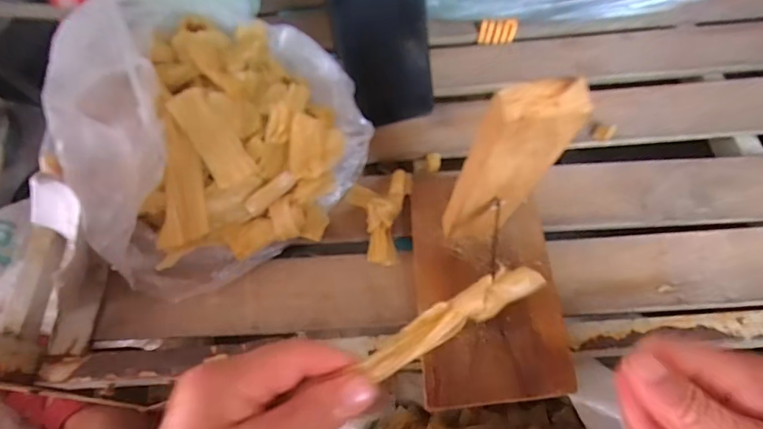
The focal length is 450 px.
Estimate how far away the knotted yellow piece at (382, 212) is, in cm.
36.5
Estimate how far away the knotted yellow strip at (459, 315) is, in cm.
24.0
